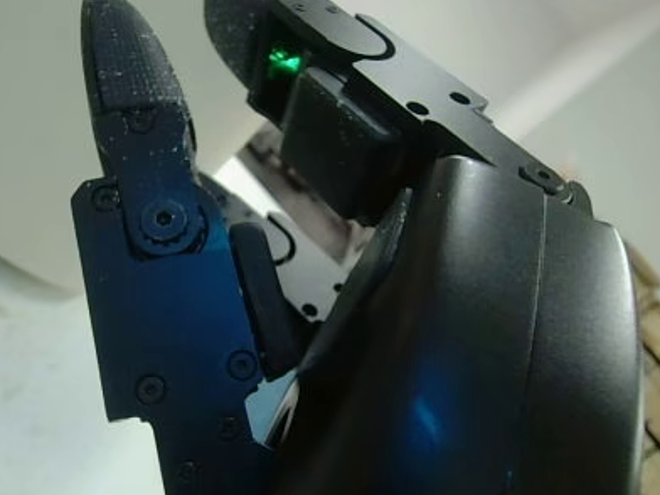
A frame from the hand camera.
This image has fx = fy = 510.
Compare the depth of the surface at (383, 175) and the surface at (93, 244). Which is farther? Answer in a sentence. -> Of the surface at (383, 175) and the surface at (93, 244), the more remote from the camera is the surface at (383, 175).
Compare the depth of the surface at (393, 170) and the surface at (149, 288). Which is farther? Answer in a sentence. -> Of the surface at (393, 170) and the surface at (149, 288), the more remote from the camera is the surface at (393, 170).
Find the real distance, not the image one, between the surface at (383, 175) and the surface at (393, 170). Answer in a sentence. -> The distance from the surface at (383, 175) to the surface at (393, 170) is 0.2 centimetres.
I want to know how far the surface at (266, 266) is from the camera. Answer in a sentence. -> In this image, the depth of the surface at (266, 266) is roughly 7.9 centimetres.
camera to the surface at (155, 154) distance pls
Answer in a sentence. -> From the viewpoint of this photo, the surface at (155, 154) is 7.7 centimetres away.
